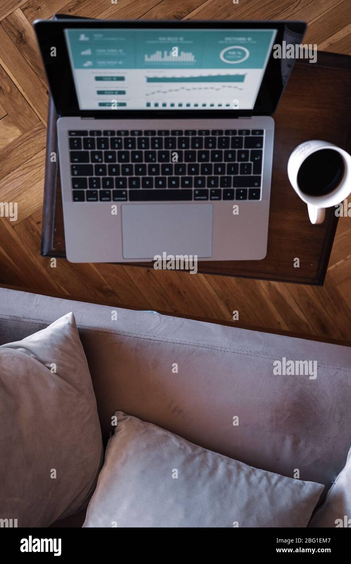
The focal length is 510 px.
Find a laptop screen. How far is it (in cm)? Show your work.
Location: (169, 67)
Edges: (71, 67), (265, 66)
Size in pixels = sqrt((265 - 71)**2 + (67 - 66)**2) = 194 px
Real size ~ 24.4 cm
Distance = focal length * real size / size in pixels = 510 * 24.4 / 194 = 64.1 cm
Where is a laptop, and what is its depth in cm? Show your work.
Location: (164, 134)
Edges: (164, 23), (167, 253)
Size in pixels = sqrt((167 - 164)**2 + (253 - 23)**2) = 230 px
Real size ~ 31.8 cm
Distance = focal length * real size / size in pixels = 510 * 31.8 / 230 = 70.5 cm
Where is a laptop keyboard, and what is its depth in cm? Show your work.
Location: (166, 164)
Edges: (71, 166), (261, 163)
Size in pixels = sqrt((261 - 71)**2 + (166 - 163)**2) = 190 px
Real size ~ 26.4 cm
Distance = focal length * real size / size in pixels = 510 * 26.4 / 190 = 70.9 cm
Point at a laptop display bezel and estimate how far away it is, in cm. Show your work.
Location: (67, 81)
Edges: (44, 63), (290, 70)
Size in pixels = sqrt((290 - 44)**2 + (70 - 63)**2) = 246 px
Real size ~ 31.5 cm
Distance = focal length * real size / size in pixels = 510 * 31.5 / 246 = 65.3 cm
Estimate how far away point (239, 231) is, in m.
0.742
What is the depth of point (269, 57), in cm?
63.4
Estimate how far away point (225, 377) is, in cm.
76.5
